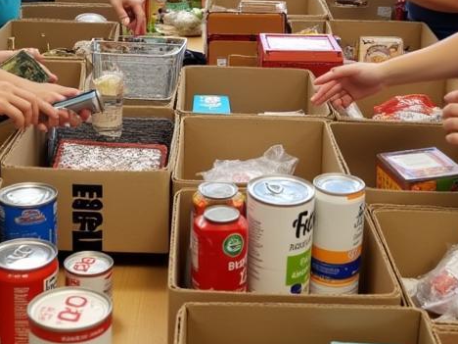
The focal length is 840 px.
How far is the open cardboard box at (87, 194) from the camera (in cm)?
140.9
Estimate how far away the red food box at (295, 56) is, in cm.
203.3
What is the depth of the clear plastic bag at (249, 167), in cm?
152.7
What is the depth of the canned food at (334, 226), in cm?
115.5
